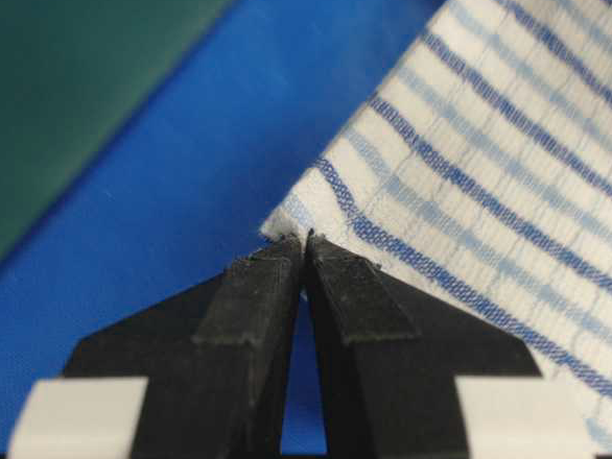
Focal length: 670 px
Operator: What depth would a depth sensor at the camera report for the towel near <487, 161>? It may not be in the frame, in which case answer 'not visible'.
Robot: About 21.3 cm
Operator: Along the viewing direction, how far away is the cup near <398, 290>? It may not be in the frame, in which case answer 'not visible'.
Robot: not visible
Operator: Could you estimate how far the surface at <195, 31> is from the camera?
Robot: About 24.2 cm
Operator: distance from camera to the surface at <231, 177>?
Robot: About 21.9 cm
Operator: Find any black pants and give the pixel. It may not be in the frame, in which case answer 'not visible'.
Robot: not visible
